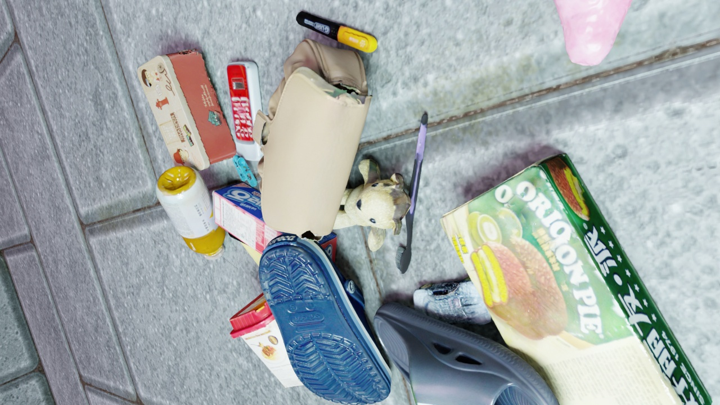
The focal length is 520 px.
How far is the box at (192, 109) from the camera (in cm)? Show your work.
Edge pixels: (164, 54), (207, 168)
Physical span across the line of sight ~ 18.2 cm
Span in pixels = sqrt((207 - 164)**2 + (168 - 54)**2) = 122 px
Depth = focal length * physical span / span in pixels = 520 * 18.2 / 122 = 77.6 cm
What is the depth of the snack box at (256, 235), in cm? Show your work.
Edge pixels: (212, 191), (335, 260)
Physical span across the line of sight ~ 19.5 cm
Span in pixels = sqrt((335 - 212)**2 + (260 - 191)**2) = 141 px
Depth = focal length * physical span / span in pixels = 520 * 19.5 / 141 = 71.9 cm
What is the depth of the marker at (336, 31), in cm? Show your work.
Edge pixels: (296, 17), (377, 46)
Physical span across the line of sight ~ 9.6 cm
Span in pixels = sqrt((377 - 296)**2 + (46 - 17)**2) = 86 px
Depth = focal length * physical span / span in pixels = 520 * 9.6 / 86 = 58.0 cm
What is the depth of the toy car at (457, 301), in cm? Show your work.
Edge pixels: (415, 308), (483, 300)
Physical span across the line of sight ~ 7.3 cm
Span in pixels = sqrt((483 - 415)**2 + (308 - 300)**2) = 68 px
Depth = focal length * physical span / span in pixels = 520 * 7.3 / 68 = 55.8 cm
